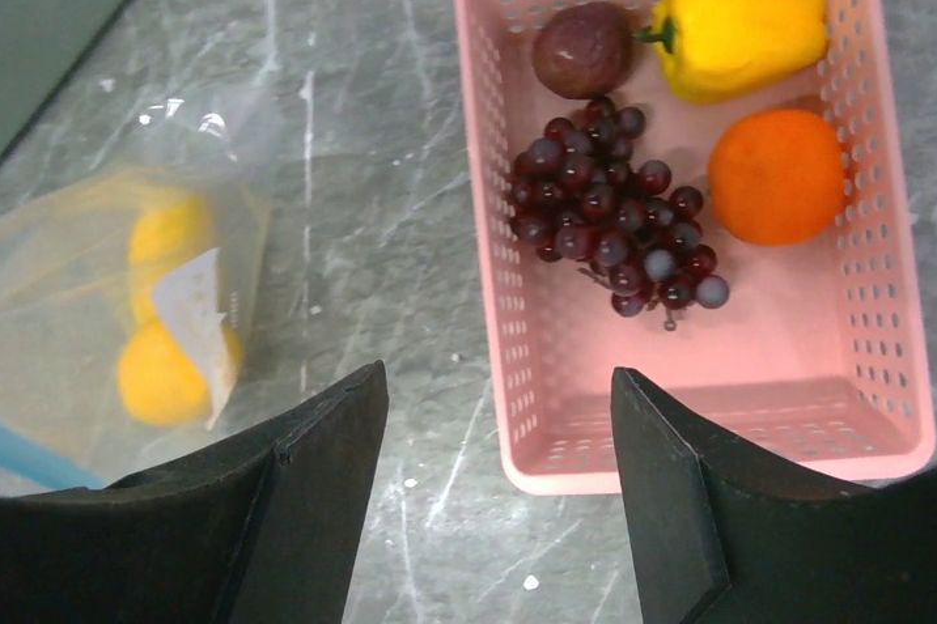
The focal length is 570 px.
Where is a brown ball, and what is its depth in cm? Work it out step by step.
Position in the image: (585, 41)
Edge pixels: (533, 51), (632, 51)
Size in the image = 632 − 533 = 99 px
Real size ≈ 5.9 cm
Distance from the camera = focal length × real size / size in the image = 570 × 5.9 / 99 = 34.0 cm
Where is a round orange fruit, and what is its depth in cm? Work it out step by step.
Position in the image: (774, 169)
Edge pixels: (767, 110), (784, 245)
Size in the image = √((784 − 767)² + (245 − 110)²) = 136 px
Real size ≈ 7.3 cm
Distance from the camera = focal length × real size / size in the image = 570 × 7.3 / 136 = 30.6 cm
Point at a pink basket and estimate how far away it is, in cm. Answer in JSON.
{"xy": [797, 365], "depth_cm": 35.2}
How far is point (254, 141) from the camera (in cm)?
42.7
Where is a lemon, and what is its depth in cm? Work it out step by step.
Position in the image: (161, 382)
Edge pixels: (127, 344), (186, 421)
Size in the image = √((186 − 127)² + (421 − 344)²) = 97 px
Real size ≈ 5.7 cm
Distance from the camera = focal length × real size / size in the image = 570 × 5.7 / 97 = 33.5 cm
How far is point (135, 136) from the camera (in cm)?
44.7
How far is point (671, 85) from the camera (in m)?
0.341
